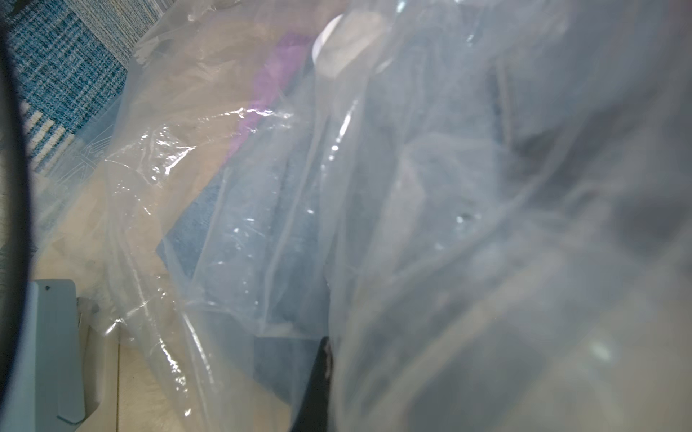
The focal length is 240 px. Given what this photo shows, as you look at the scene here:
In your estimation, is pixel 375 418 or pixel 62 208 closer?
pixel 375 418

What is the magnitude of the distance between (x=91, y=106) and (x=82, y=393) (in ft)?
1.290

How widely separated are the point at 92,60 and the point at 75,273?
321 millimetres

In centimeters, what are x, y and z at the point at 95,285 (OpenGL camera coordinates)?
(-24.2, -6.9, -23.9)

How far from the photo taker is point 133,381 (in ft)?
0.664

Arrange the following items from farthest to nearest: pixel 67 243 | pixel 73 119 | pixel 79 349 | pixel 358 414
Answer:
pixel 73 119 > pixel 67 243 > pixel 79 349 > pixel 358 414

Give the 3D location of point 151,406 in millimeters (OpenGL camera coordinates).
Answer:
(-151, -147, -194)

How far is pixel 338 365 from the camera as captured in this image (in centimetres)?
8.3

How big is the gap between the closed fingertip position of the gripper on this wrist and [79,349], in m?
0.233

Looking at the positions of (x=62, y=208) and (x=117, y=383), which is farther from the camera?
(x=62, y=208)

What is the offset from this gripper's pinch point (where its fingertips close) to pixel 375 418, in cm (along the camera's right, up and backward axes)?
(2.0, -5.9, -4.1)

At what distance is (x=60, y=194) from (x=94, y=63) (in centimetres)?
20.6

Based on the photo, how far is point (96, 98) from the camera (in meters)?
0.380

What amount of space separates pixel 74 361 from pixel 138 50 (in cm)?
46.4

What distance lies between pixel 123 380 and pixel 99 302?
73 mm

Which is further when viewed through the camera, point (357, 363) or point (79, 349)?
point (79, 349)

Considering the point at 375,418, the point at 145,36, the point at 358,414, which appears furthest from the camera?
the point at 145,36

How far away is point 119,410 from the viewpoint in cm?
19.6

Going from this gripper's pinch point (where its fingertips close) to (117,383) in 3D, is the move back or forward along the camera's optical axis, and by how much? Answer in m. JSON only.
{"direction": "forward", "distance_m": 0.109}

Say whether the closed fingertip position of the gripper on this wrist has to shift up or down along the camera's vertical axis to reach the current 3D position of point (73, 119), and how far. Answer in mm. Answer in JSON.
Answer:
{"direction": "up", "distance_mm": 178}

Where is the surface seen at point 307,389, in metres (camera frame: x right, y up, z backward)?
(-0.009, -0.050, -0.073)

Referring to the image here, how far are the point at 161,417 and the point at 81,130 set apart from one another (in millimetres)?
400

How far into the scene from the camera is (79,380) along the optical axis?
184mm

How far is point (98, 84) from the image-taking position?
382 mm

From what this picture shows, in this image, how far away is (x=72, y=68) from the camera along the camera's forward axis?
1.147 ft

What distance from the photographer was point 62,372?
0.177m

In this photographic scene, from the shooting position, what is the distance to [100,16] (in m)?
0.375
